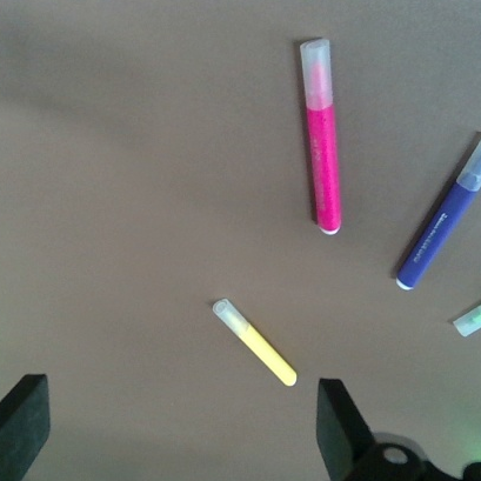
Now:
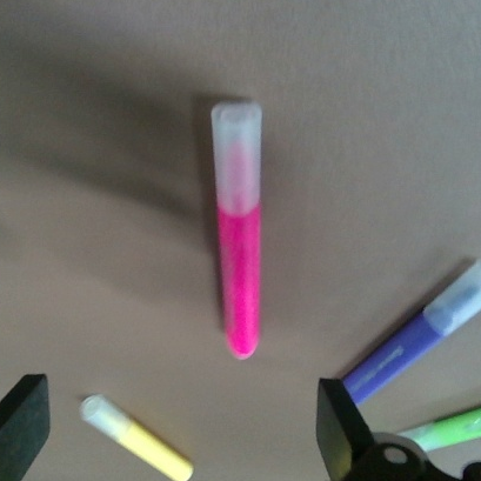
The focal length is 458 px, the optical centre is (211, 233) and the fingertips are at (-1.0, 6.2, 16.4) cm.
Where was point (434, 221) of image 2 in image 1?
[449, 107]
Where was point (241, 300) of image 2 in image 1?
[327, 180]
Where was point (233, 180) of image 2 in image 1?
[315, 87]
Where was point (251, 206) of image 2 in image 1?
[327, 104]
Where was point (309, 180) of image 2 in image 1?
[362, 85]
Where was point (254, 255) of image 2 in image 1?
[332, 141]
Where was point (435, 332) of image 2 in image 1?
[468, 190]
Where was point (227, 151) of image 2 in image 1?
[310, 66]
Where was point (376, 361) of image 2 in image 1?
[430, 229]
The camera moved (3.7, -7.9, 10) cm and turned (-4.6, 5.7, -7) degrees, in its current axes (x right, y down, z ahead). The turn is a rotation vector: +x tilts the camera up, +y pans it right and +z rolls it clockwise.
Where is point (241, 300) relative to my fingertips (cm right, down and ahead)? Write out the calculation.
Same point in image 1: (327, 180)
Lens distortion: small
Without the rotation = (327, 180) rotated by (4.6, -5.7, 7) degrees = (288, 156)
Parallax in y = 156 − 300 = -144 px
Pixels from centre = 156 − 233 = -77 px
Depth = (focal length × move down − pixels from centre × move ahead) ÷ parallax = (458 × (-7.9) − (-77) × 10) ÷ (-144) = (-3618.2 − (-770)) ÷ (-144) = -2848.2 ÷ (-144) = 19.8 cm
Right of the camera = (x − centre x) × depth ÷ focal length = (241 − 211) × 19.8 ÷ 458 = 1.3 cm
Down from the camera = (y − centre y) × depth ÷ focal length = (300 − 233) × 19.8 ÷ 458 = 2.9 cm
From the fingertips = (right, down, depth) − fingertips = (1.3, 2.9, 19.8) − (-1.0, 6.2, 16.4) = (2.3, -3.3, 3.4) cm
If I closed now, would that point be between the fingertips? no
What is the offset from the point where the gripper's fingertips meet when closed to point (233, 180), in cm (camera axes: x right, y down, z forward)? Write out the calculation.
Same point in image 1: (315, 87)
Lens distortion: small
Without the rotation = (315, 87) rotated by (4.6, -5.7, 7) degrees = (290, 60)
Parallax in y = 60 − 180 = -120 px
Pixels from centre = 60 − 233 = -173 px
Depth = (focal length × move down − pixels from centre × move ahead) ÷ parallax = (458 × (-7.9) − (-173) × 10) ÷ (-120) = (-3618.2 − (-1730)) ÷ (-120) = -1888.2 ÷ (-120) = 15.7 cm
Right of the camera = (x − centre x) × depth ÷ focal length = (233 − 211) × 15.7 ÷ 458 = 0.8 cm
Down from the camera = (y − centre y) × depth ÷ focal length = (180 − 233) × 15.7 ÷ 458 = -1.8 cm
From the fingertips = (right, down, depth) − fingertips = (0.8, -1.8, 15.7) − (-1.0, 6.2, 16.4) = (1.8, -8.0, -0.7) cm
If I closed now, would that point be between the fingertips? no
